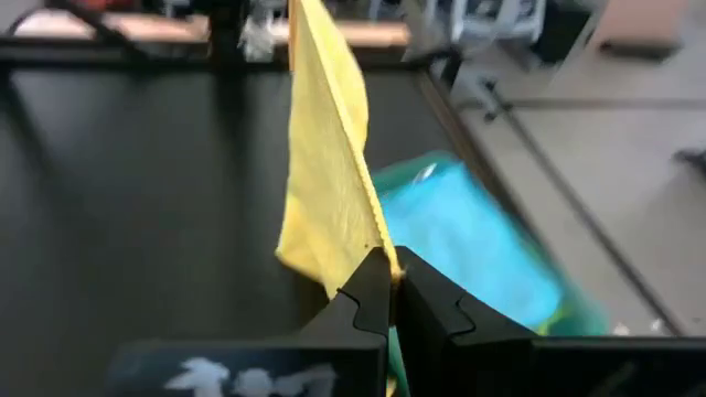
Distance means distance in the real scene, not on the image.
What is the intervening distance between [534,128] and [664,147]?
89.8 cm

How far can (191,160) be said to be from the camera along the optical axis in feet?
1.495

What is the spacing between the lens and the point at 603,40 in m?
2.930

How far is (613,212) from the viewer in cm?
177.5

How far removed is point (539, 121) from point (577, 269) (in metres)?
1.023

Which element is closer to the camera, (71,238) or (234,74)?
(71,238)

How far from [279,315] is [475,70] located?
2.454m

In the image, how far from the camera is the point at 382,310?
0.066 metres

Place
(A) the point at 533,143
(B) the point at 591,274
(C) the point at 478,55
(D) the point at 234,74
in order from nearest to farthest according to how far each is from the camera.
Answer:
1. (D) the point at 234,74
2. (B) the point at 591,274
3. (A) the point at 533,143
4. (C) the point at 478,55

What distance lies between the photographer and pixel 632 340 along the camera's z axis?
0.035 m

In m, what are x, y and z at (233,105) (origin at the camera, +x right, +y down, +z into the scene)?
(-0.183, -0.144, 0.535)

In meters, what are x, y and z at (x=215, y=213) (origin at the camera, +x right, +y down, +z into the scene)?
(-0.162, 0.014, 0.413)

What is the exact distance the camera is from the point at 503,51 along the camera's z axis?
2.659 m

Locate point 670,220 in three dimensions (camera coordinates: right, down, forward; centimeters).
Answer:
(161.4, 9.7, 180.8)

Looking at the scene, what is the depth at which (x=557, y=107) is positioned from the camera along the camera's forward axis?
2303mm

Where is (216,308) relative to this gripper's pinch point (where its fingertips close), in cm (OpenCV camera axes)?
(-14.5, 8.6, 23.7)

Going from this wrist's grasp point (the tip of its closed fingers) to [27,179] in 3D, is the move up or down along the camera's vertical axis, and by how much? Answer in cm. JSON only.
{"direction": "up", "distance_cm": 4.3}

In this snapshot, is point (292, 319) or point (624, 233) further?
point (624, 233)

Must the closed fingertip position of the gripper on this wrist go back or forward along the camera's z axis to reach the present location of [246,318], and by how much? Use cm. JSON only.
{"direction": "forward", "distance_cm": 23.6}

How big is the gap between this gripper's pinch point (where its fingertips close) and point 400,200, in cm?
29.6

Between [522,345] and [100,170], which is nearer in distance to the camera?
[522,345]

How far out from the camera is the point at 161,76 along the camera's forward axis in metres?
0.547

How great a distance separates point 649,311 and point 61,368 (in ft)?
6.132

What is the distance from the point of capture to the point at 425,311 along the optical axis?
70 millimetres

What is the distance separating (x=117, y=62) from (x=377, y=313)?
2.151 feet

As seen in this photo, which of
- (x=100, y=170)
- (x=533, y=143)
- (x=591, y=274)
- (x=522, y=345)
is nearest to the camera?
(x=522, y=345)

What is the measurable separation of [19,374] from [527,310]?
0.438 meters
